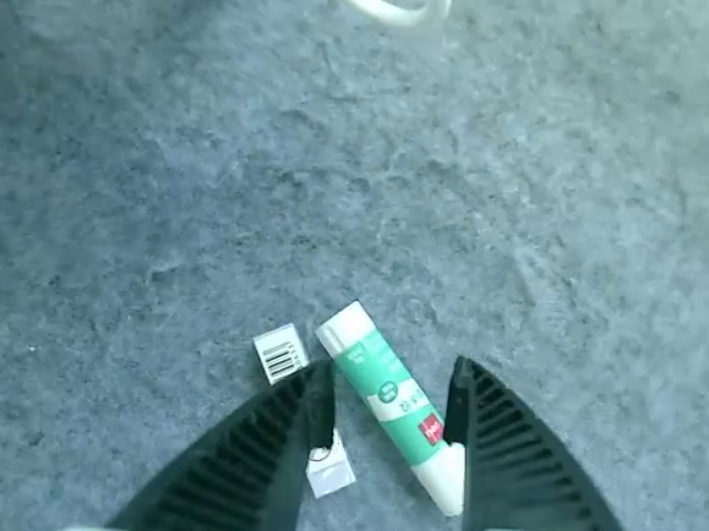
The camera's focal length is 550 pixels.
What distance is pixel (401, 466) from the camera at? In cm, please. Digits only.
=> 20.6
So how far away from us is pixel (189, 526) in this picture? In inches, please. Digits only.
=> 3.1
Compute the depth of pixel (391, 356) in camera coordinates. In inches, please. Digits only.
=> 7.7
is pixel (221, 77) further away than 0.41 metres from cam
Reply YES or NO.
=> NO
